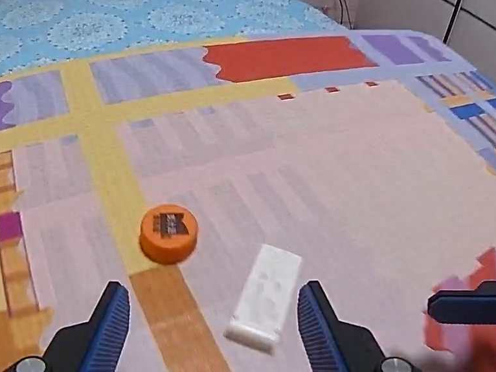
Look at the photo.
Toward which side of the frame must the blue patterned cloth at <58, 11> be moved to get to the orange round cap at <166, 228>? Say left or right.
Right
From what you can see, is the orange round cap at <166, 228> narrow enough to fit between fingers opened to 1 cm?
No
Tell me whether the orange round cap at <166, 228> has to head closer to the camera or farther from the camera to reach the blue patterned cloth at <58, 11>.
Farther
Judging by the image, which way, down or up, should the blue patterned cloth at <58, 11> go to reach the orange round cap at <166, 228>?
Down
